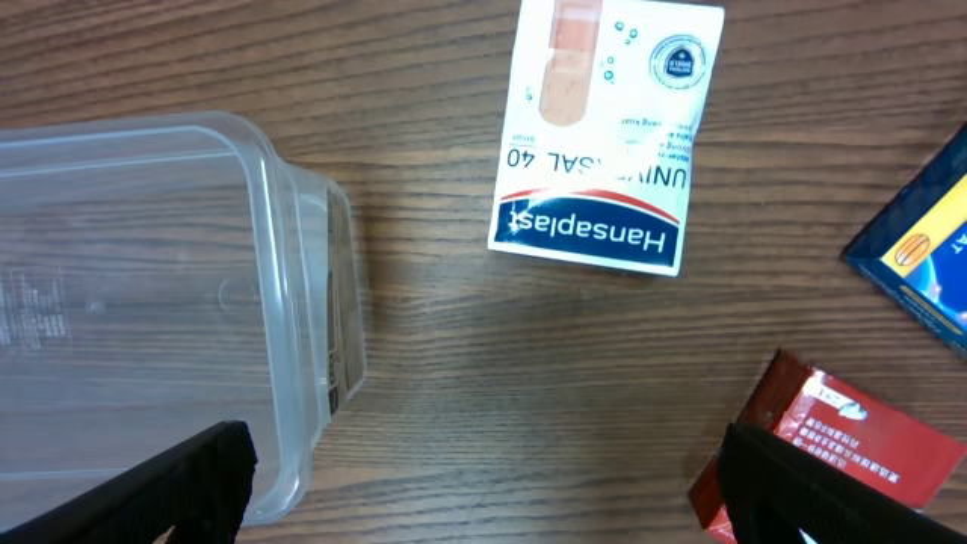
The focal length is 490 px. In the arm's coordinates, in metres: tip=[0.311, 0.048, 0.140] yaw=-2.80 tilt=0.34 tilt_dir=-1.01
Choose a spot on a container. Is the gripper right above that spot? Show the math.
Container: pixel (183, 327)
Going straight down, the gripper lands at: (504, 311)
Offset right in the picture ≈ -0.173 m
Offset up in the picture ≈ -0.013 m
Picture right, in the arm's axes = (cos(yaw), sin(yaw)) = (cos(-2.80), sin(-2.80)) = (-0.942, -0.335)
Picture up, in the arm's axes = (-sin(yaw), cos(yaw)) = (0.335, -0.942)
Move = offset right × picture right + offset up × picture up = -0.173 × (-0.942, -0.335) + (-0.013) × (0.335, -0.942) = (0.159, 0.070) m
Target = tip + move = (0.311, 0.048) + (0.159, 0.070) = (0.470, 0.118) m
Length of the move = √(0.159² + 0.070²) = 0.174 m
Lined up (within 0.02 m)? 0.174 ≥ 0.02, so no
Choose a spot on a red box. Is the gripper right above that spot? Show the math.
Red box: pixel (818, 413)
Going straight down, the gripper lands at: (504, 311)
Offset right in the picture ≈ 0.132 m
Offset up in the picture ≈ -0.033 m
Picture right, in the arm's axes = (cos(yaw), sin(yaw)) = (cos(-2.80), sin(-2.80)) = (-0.942, -0.335)
Picture up, in the arm's axes = (-sin(yaw), cos(yaw)) = (0.335, -0.942)
Move = offset right × picture right + offset up × picture up = 0.132 × (-0.942, -0.335) + (-0.033) × (0.335, -0.942) = (-0.135, -0.013) m
Target = tip + move = (0.311, 0.048) + (-0.135, -0.013) = (0.176, 0.035) m
Length of the move = √((-0.135)² + (-0.013)²) = 0.136 m
Lined up (within 0.02 m)? 0.136 ≥ 0.02, so no
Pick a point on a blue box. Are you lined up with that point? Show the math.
Blue box: pixel (908, 250)
Going straight down, the gripper lands at: (504, 311)
Offset right in the picture ≈ 0.164 m
Offset up in the picture ≈ 0.035 m
Picture right, in the arm's axes = (cos(yaw), sin(yaw)) = (cos(-2.80), sin(-2.80)) = (-0.942, -0.335)
Picture up, in the arm's axes = (-sin(yaw), cos(yaw)) = (0.335, -0.942)
Move = offset right × picture right + offset up × picture up = 0.164 × (-0.942, -0.335) + 0.035 × (0.335, -0.942) = (-0.143, -0.088) m
Target = tip + move = (0.311, 0.048) + (-0.143, -0.088) = (0.168, -0.040) m
Length of the move = √((-0.143)² + (-0.088)²) = 0.168 m
Lined up (within 0.02 m)? 0.168 ≥ 0.02, so no
